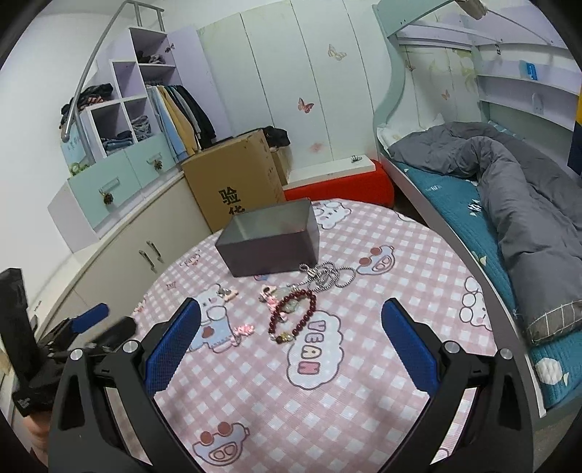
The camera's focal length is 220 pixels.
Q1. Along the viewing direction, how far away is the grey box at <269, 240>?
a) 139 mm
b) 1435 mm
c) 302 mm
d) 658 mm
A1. c)

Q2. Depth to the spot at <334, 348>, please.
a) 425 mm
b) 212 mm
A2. b)

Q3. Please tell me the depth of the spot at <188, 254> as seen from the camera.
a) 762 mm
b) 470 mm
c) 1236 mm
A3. b)

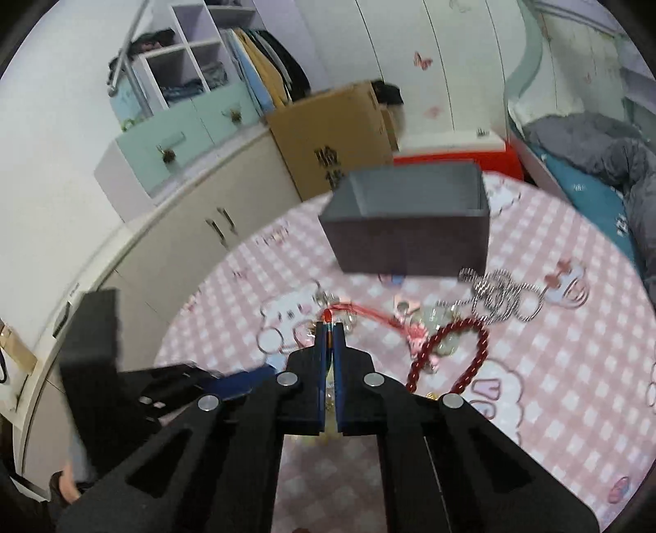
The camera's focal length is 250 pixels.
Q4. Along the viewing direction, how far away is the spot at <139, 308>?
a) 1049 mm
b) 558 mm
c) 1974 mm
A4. b)

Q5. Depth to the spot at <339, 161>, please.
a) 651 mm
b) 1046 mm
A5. b)

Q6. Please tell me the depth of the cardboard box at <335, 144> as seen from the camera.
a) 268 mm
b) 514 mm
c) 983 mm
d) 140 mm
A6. c)

